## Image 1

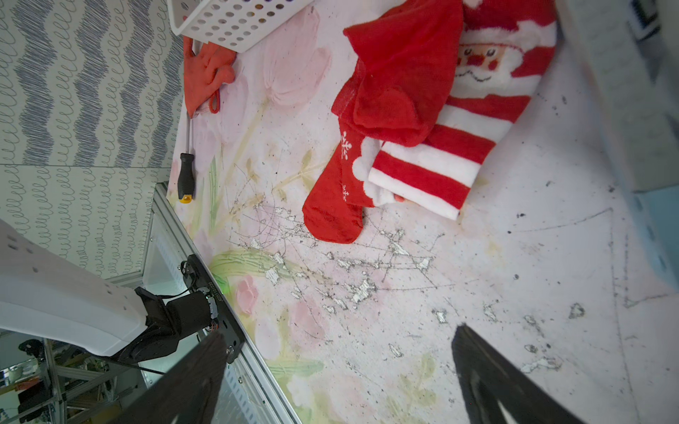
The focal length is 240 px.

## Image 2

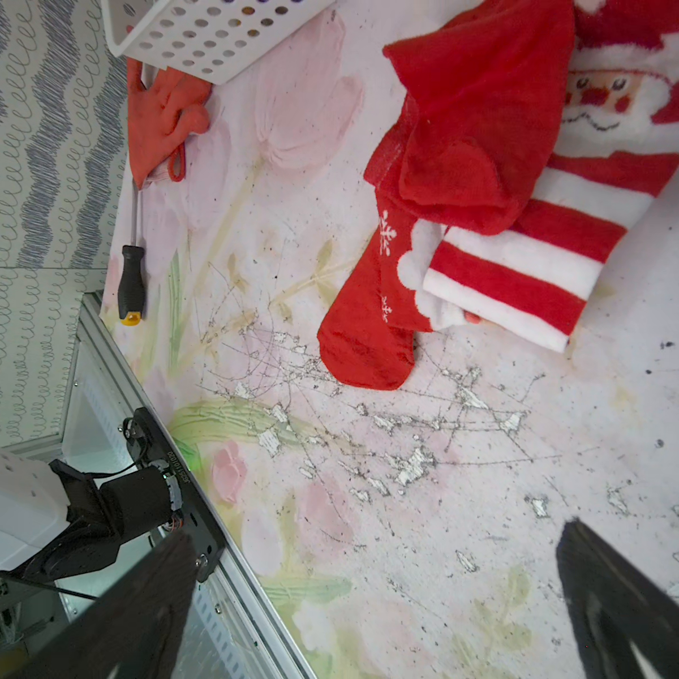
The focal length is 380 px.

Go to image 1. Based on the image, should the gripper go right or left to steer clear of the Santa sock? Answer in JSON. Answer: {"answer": "left"}
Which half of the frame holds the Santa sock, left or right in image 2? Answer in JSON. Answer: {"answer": "right"}
